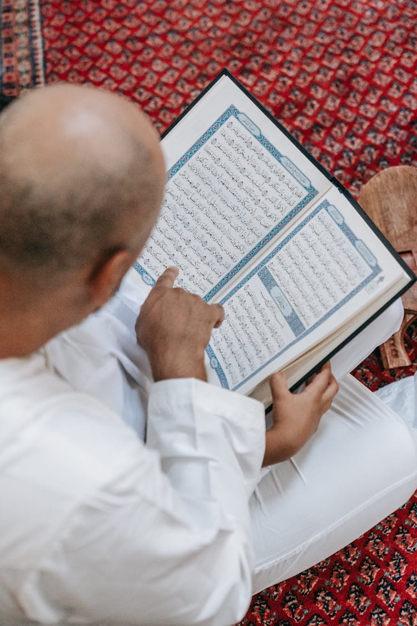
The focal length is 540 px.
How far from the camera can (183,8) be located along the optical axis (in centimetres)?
186

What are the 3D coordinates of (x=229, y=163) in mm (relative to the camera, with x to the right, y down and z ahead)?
(35, -247, 896)

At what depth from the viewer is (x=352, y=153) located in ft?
5.21

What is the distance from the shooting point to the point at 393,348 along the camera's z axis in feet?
4.41

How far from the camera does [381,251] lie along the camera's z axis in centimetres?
76

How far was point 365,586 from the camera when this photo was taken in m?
1.18

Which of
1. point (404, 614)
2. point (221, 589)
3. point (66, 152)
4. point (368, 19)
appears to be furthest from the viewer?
point (368, 19)

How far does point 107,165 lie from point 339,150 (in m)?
1.26

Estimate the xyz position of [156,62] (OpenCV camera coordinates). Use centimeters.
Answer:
(-17, -83, 180)

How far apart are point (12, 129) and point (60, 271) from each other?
0.44 ft

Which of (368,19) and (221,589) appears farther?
(368,19)

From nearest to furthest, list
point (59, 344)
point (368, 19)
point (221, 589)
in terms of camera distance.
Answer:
point (221, 589)
point (59, 344)
point (368, 19)

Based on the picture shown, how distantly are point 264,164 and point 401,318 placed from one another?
35 centimetres

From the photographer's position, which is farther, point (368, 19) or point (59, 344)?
point (368, 19)

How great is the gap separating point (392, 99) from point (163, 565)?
153cm

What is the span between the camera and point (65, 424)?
0.52 meters

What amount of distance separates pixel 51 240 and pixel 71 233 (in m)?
0.02

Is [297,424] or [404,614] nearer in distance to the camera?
[297,424]

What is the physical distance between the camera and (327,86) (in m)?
1.67

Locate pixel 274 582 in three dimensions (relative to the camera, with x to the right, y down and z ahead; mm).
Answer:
(115, 469, 943)

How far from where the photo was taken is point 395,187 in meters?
1.27

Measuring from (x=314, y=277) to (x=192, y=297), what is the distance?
0.19 m

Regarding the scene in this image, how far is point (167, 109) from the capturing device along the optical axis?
173cm
